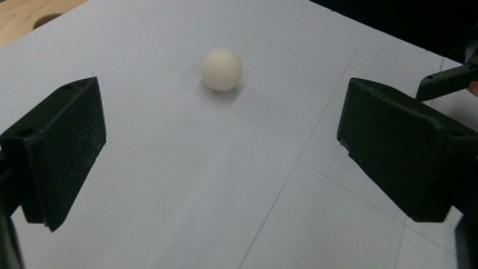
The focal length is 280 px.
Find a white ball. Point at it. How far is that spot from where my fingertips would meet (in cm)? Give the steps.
Where the fingertips would meet: at (216, 104), depth ~ 10.8 cm
White ball: at (221, 65), depth ~ 25.1 cm
Forward = object depth - fingertip depth = 25.1 - 10.8 = 14.3 cm
Right of the fingertips ~ 1.1 cm
Down from the fingertips ~ -4.1 cm
Total distance = sqrt(forward**2 + right**2 + down**2) = sqrt(14.3**2 + 1.1**2 + (-4.1)**2) = 14.9 cm
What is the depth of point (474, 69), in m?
0.223
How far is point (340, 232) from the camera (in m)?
0.209
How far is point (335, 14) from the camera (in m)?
0.388
